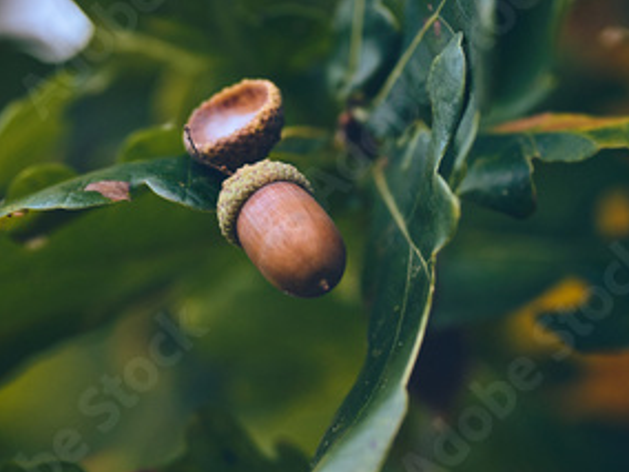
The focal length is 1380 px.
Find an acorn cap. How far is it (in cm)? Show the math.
Pixel: (235, 125)
Opposite edges: (191, 154), (280, 94)
Span in the image = sqrt((280 - 191)^2 + (154 - 94)^2) = 107 px
Real span ≈ 1.9 cm
Depth = focal length * real span / span in the image = 1380 * 1.9 / 107 = 24.5 cm
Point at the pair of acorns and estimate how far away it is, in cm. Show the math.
Pixel: (264, 191)
Opposite edges: (215, 94), (317, 295)
Span in the image = sqrt((317 - 215)^2 + (295 - 94)^2) = 225 px
Real span ≈ 3.8 cm
Depth = focal length * real span / span in the image = 1380 * 3.8 / 225 = 23.3 cm
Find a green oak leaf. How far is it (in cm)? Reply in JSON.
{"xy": [393, 295], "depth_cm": 22.5}
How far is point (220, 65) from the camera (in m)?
0.293
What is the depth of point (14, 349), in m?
0.272
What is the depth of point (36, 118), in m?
0.299
